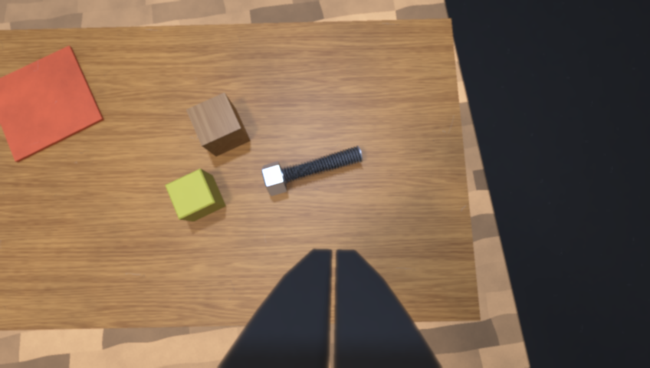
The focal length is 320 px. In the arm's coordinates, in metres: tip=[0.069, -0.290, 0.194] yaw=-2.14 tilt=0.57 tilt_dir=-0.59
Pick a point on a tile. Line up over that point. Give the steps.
Tile: at (46, 103)
Spot straight below the gripper: (329, 248)
Offset right in the picture ≈ -0.274 m
Offset up in the picture ≈ 0.126 m
Picture right, in the arm's axes = (cos(yaw), sin(yaw)) = (cos(-2.14), sin(-2.14)) = (-0.539, -0.842)
Picture up, in the arm's axes = (-sin(yaw), cos(yaw)) = (0.842, -0.539)
Move = offset right × picture right + offset up × picture up = -0.274 × (-0.539, -0.842) + 0.126 × (0.842, -0.539) = (0.254, 0.163) m
Target = tip + move = (0.069, -0.290) + (0.254, 0.163) = (0.323, -0.127) m
Length of the move = √(0.254² + 0.163²) = 0.302 m
Already lined up (within 0.02 m)? 0.302 ≥ 0.02, so no
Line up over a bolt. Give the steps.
Bolt: at (283, 176)
Spot straight below the gripper: (329, 248)
Offset right in the picture ≈ -0.042 m
Offset up in the picture ≈ 0.060 m
Picture right, in the arm's axes = (cos(yaw), sin(yaw)) = (cos(-2.14), sin(-2.14)) = (-0.539, -0.842)
Picture up, in the arm's axes = (-sin(yaw), cos(yaw)) = (0.842, -0.539)
Move = offset right × picture right + offset up × picture up = -0.042 × (-0.539, -0.842) + 0.060 × (0.842, -0.539) = (0.073, 0.003) m
Target = tip + move = (0.069, -0.290) + (0.073, 0.003) = (0.142, -0.287) m
Length of the move = √(0.073² + 0.003²) = 0.073 m
Already lined up (within 0.02 m)? 0.073 ≥ 0.02, so no
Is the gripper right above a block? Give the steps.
Block: at (195, 195)
Spot straight below the gripper: (329, 248)
Offset right in the picture ≈ -0.112 m
Offset up in the picture ≈ 0.039 m
Picture right, in the arm's axes = (cos(yaw), sin(yaw)) = (cos(-2.14), sin(-2.14)) = (-0.539, -0.842)
Picture up, in the arm's axes = (-sin(yaw), cos(yaw)) = (0.842, -0.539)
Move = offset right × picture right + offset up × picture up = -0.112 × (-0.539, -0.842) + 0.039 × (0.842, -0.539) = (0.093, 0.073) m
Target = tip + move = (0.069, -0.290) + (0.093, 0.073) = (0.162, -0.217) m
Length of the move = √(0.093² + 0.073²) = 0.118 m
Lined up (within 0.02 m)? 0.118 ≥ 0.02, so no
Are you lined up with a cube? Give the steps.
Cube: at (218, 125)
Spot straight below the gripper: (329, 248)
Offset right in the picture ≈ -0.096 m
Offset up in the picture ≈ 0.099 m
Picture right, in the arm's axes = (cos(yaw), sin(yaw)) = (cos(-2.14), sin(-2.14)) = (-0.539, -0.842)
Picture up, in the arm's axes = (-sin(yaw), cos(yaw)) = (0.842, -0.539)
Move = offset right × picture right + offset up × picture up = -0.096 × (-0.539, -0.842) + 0.099 × (0.842, -0.539) = (0.135, 0.027) m
Target = tip + move = (0.069, -0.290) + (0.135, 0.027) = (0.204, -0.263) m
Length of the move = √(0.135² + 0.027²) = 0.138 m
Lined up (within 0.02 m)? 0.138 ≥ 0.02, so no
